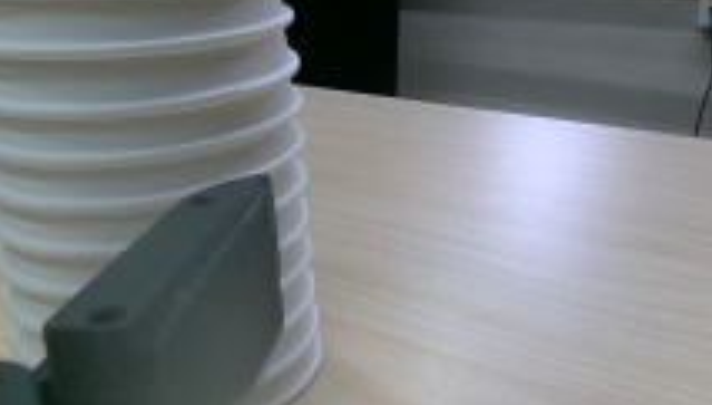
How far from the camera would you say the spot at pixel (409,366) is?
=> Roughly 9.4 in.
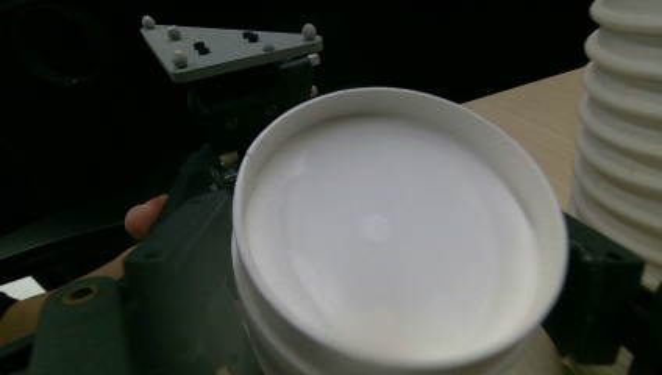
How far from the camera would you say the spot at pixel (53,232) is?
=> Roughly 14.2 in.
